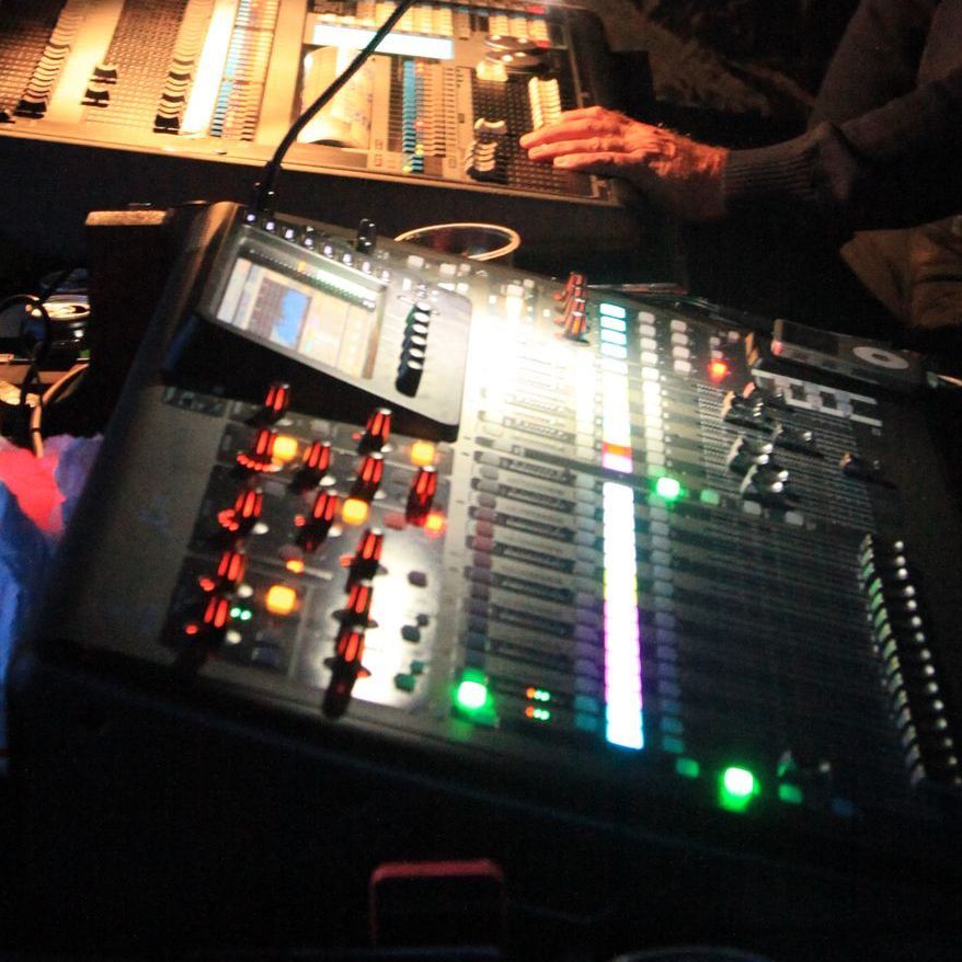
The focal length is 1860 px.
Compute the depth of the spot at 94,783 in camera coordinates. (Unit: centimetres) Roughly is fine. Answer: It's about 119 centimetres away.
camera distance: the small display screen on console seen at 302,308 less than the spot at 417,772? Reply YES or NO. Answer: NO
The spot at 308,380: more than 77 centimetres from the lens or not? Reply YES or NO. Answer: YES
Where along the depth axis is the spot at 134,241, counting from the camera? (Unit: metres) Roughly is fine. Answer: Depth: 1.69 metres.
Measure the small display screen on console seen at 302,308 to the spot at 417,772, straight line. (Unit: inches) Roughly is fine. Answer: Around 19 inches, point to point.
